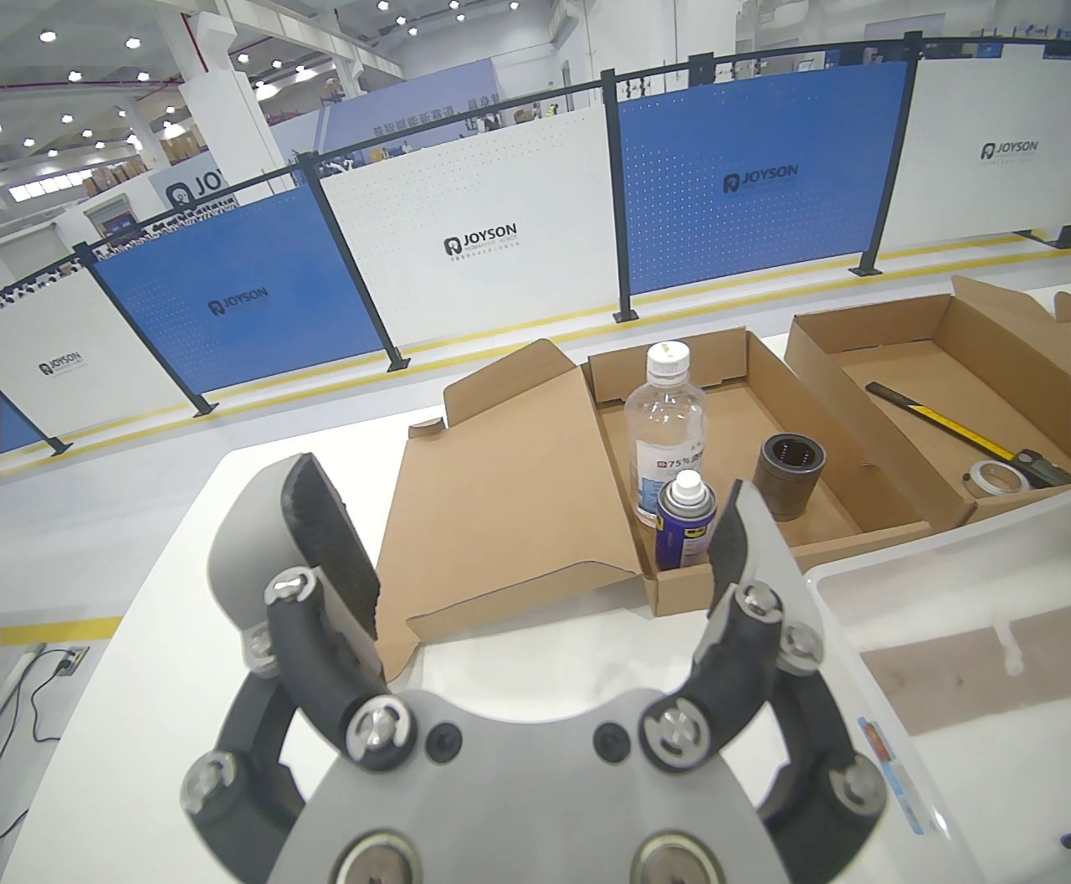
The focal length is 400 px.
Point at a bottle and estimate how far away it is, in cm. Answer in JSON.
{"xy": [663, 413], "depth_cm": 30.7}
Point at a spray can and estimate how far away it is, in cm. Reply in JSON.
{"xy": [686, 501], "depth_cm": 29.3}
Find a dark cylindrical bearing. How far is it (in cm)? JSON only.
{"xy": [790, 465], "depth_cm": 35.7}
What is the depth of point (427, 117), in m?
2.036
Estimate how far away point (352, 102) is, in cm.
199.3
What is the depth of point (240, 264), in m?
2.123
